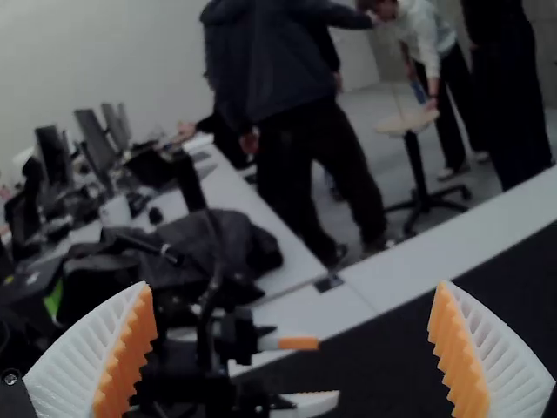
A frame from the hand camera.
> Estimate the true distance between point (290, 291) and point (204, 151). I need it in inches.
80.1 in
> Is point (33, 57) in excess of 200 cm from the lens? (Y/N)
Y
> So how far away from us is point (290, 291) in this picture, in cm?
87.2 cm
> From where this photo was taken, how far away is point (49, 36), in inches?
183.3 in
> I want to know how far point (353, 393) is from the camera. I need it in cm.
53.5 cm
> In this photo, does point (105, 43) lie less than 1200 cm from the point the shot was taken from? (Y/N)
Y
